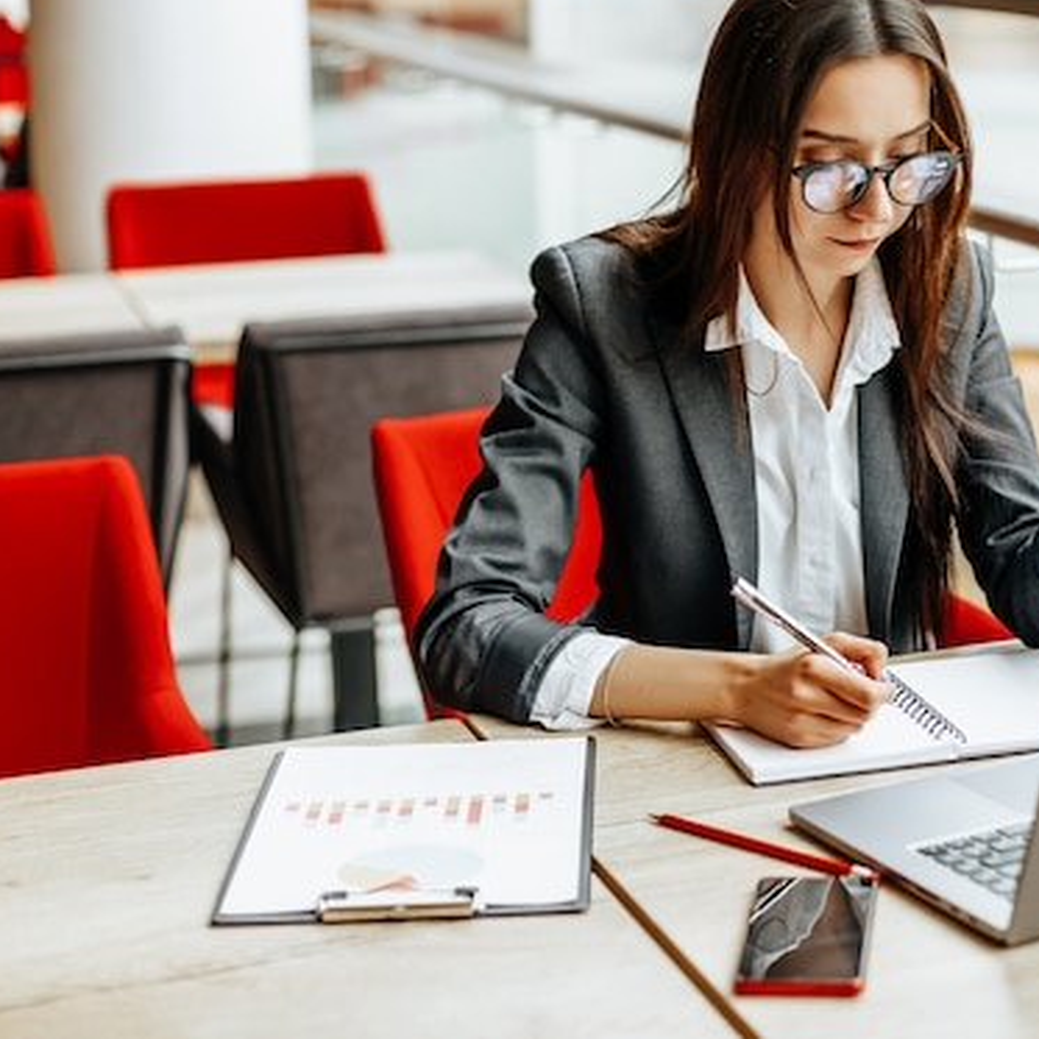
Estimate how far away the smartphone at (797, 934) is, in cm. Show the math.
Opposite edges: (743, 933), (872, 932)
Physical span across the line of sight ≈ 8.2 cm
Apparent span = √((872 − 743)² + (933 − 932)²) = 129 px
Focal length ≈ 2400 px
Depth = focal length × physical span ÷ apparent span = 2400 × 8.2 ÷ 129 = 152.6 cm
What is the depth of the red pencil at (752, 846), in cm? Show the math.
Opposite edges: (651, 817), (877, 879)
Physical span across the line of sight ≈ 16.4 cm
Apparent span = √((877 − 651)² + (879 − 817)²) = 234 px
Depth = focal length × physical span ÷ apparent span = 2400 × 16.4 ÷ 234 = 168.2 cm
